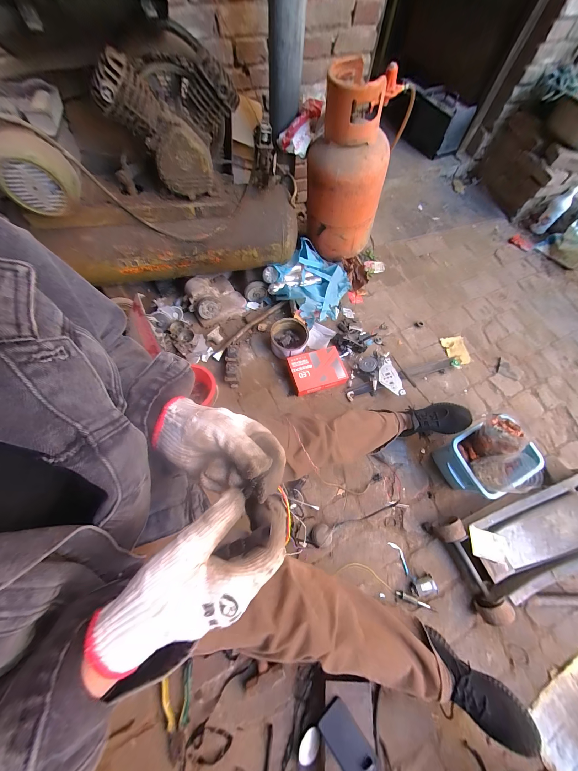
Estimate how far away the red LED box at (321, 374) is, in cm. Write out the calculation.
Edge pixels: (290, 377), (343, 362)
Actual size ≈ 22.1 cm
Size in the image = √((343 - 290)² + (377 - 362)²) = 55 px
Focal length ≈ 250 px
Depth = focal length · actual size / size in the image = 250 · 22.1 / 55 = 100.5 cm
